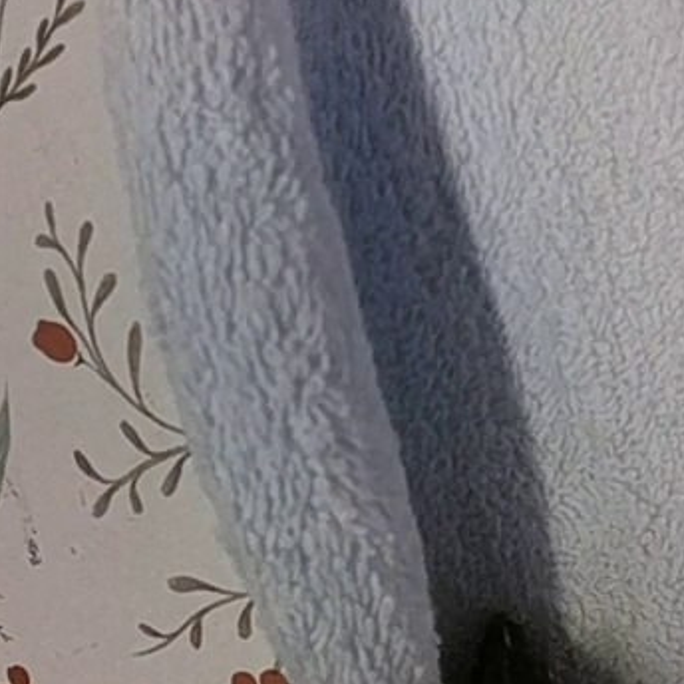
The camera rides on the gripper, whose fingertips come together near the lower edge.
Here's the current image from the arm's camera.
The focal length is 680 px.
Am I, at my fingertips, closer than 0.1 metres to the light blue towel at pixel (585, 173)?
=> yes
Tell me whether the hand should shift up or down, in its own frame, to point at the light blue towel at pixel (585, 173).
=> up
